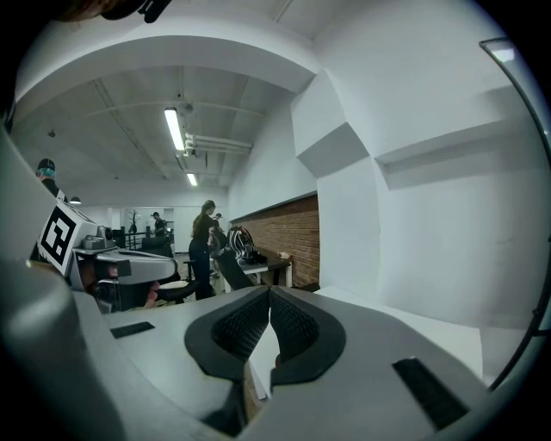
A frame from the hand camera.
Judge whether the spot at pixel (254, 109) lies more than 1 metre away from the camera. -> Yes
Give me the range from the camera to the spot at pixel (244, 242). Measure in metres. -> 1.515 metres
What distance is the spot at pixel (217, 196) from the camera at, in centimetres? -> 512.4 centimetres
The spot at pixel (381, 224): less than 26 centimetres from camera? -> No
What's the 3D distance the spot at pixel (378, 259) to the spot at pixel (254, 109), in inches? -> 100.2 inches
